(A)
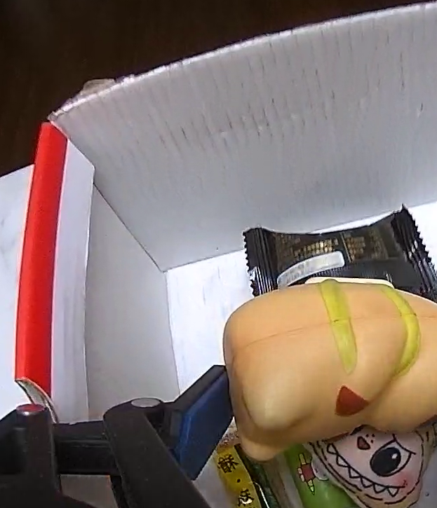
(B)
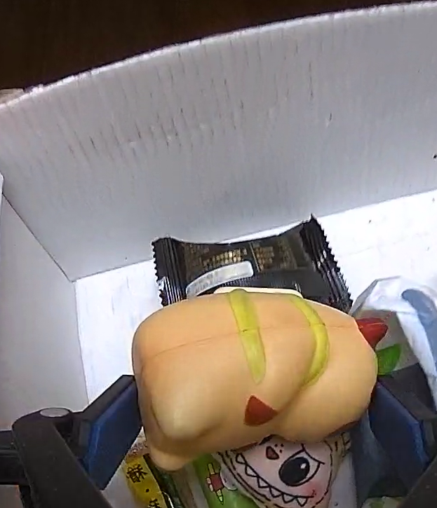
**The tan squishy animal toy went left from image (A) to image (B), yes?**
Yes.

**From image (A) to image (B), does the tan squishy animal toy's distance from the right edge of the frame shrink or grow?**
Grow.

